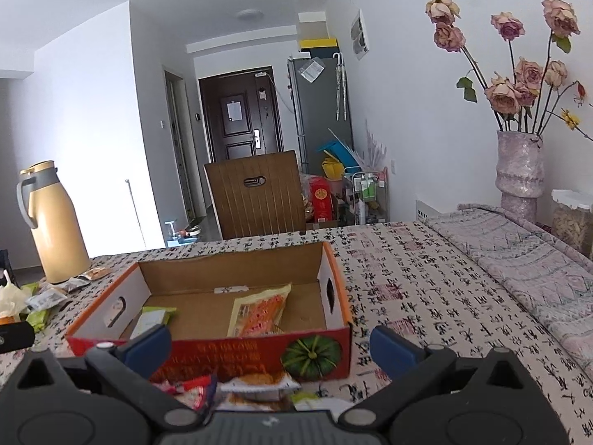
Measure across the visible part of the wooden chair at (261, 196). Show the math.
Physical span ≈ 37.4 cm
Endpoints: (213, 204), (302, 190)
Span in the image = √((302 − 213)² + (204 − 190)²) = 90 px
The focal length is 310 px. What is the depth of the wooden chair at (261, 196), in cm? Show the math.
Distance from the camera = focal length × physical span / span in the image = 310 × 37.4 / 90 = 128.8 cm
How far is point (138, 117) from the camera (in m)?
2.415
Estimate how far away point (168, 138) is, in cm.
313.7
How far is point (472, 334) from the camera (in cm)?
30.4
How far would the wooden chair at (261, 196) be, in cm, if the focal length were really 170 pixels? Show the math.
Distance from the camera = focal length × physical span / span in the image = 170 × 37.4 / 90 = 70.6 cm
